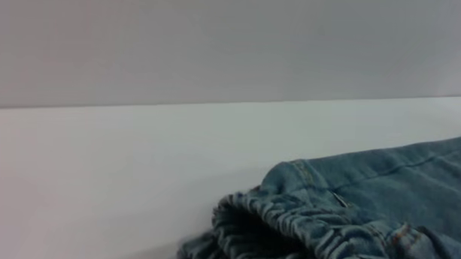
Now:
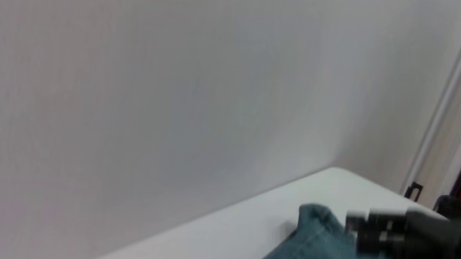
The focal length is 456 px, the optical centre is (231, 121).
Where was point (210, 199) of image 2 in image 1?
[390, 85]
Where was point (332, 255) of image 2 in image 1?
out of view
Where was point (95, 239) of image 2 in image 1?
[292, 85]
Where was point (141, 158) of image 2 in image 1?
[346, 16]
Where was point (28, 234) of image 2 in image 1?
[249, 57]
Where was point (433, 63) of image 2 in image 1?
out of view
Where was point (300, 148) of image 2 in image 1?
out of view
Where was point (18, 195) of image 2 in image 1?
[252, 17]
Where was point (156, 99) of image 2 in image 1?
out of view
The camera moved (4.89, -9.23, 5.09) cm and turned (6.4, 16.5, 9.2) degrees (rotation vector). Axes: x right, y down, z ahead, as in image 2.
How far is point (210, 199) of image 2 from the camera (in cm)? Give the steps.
In image 1: (390, 85)
Lens distortion: small
Without the rotation = (390, 85) rotated by (-6.4, -16.5, -9.2) degrees = (249, 123)
Parallax in y = 123 - 199 = -76 px
Pixels from centre = 123 - 121 = 2 px
Depth = (focal length · move down - pixels from centre · move ahead) / parallax = (456 · (-9.23) - 2 · 5.09) / (-76) = (-4208.88 - 10.18) / (-76) = -4219.06 / (-76) = 55.5 cm
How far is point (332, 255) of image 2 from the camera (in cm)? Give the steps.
In image 1: out of view, so can't triangulate
Estimated depth ≈ 54.6 cm
